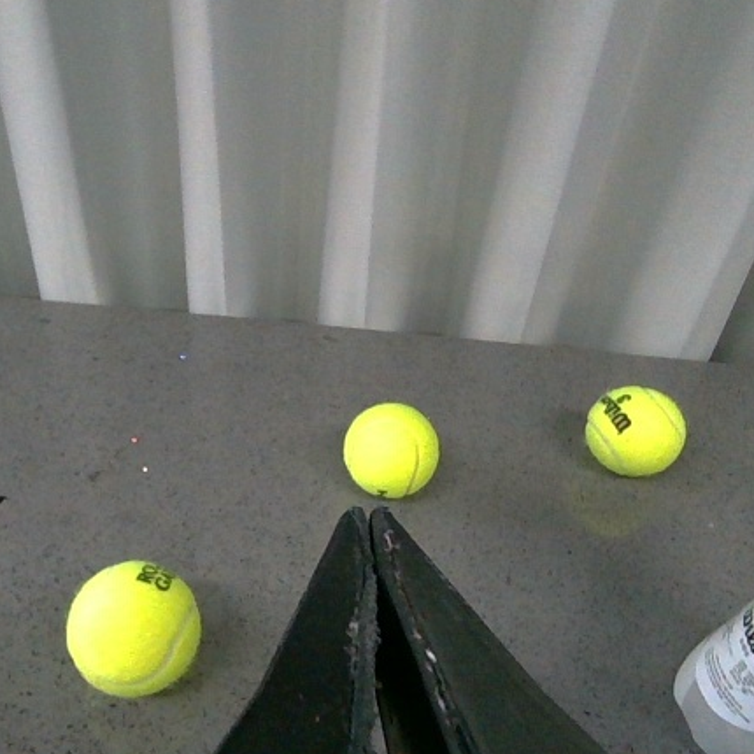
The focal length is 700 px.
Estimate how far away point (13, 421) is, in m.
0.55
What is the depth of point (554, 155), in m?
0.58
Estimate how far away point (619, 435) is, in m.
0.50
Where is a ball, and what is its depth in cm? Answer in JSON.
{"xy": [135, 625], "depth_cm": 33.5}
